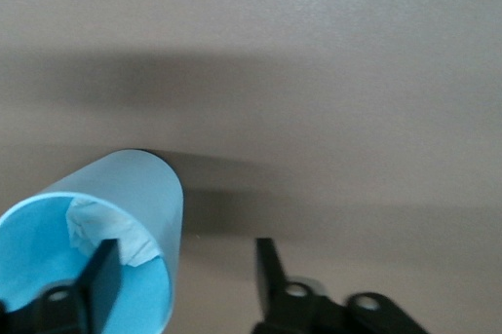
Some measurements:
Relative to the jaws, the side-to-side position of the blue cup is 0.076 meters left.
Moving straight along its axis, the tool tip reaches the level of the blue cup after 0.014 meters.
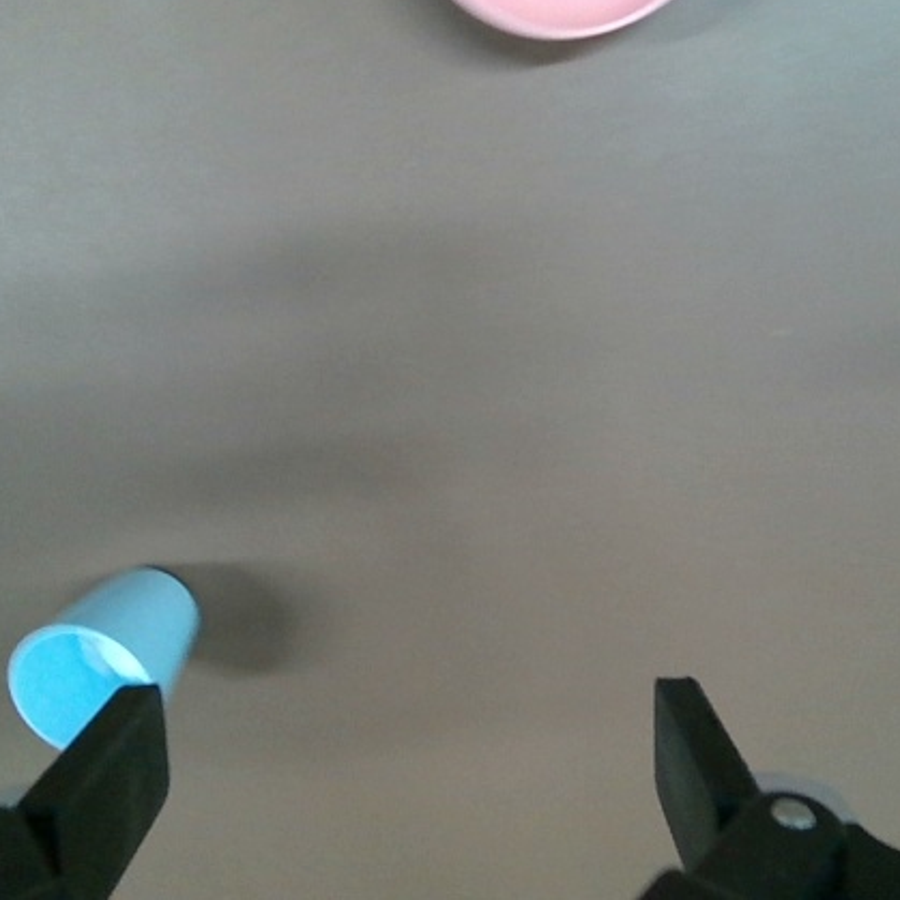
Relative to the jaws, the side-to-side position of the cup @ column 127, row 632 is 0.158 meters left.
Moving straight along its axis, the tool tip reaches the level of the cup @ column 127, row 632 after 0.242 meters.
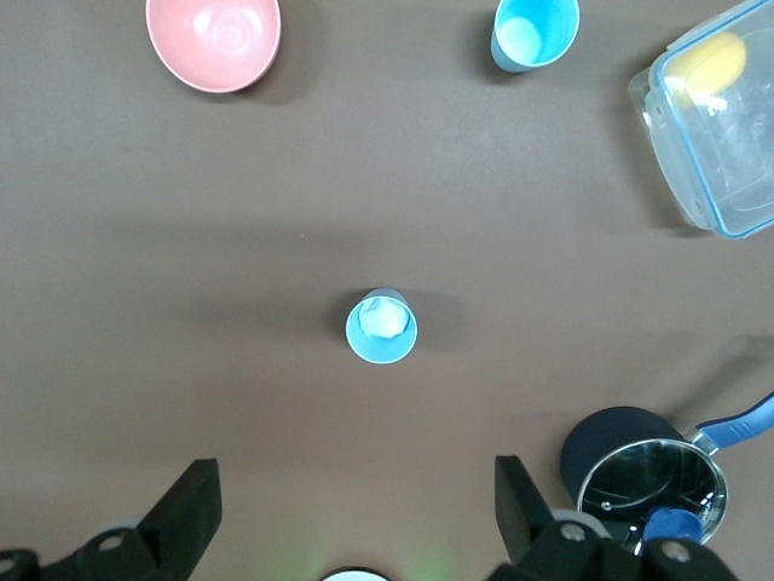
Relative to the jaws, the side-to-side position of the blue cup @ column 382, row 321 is 0.006 meters right.
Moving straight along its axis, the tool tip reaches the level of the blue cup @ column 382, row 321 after 0.404 meters.
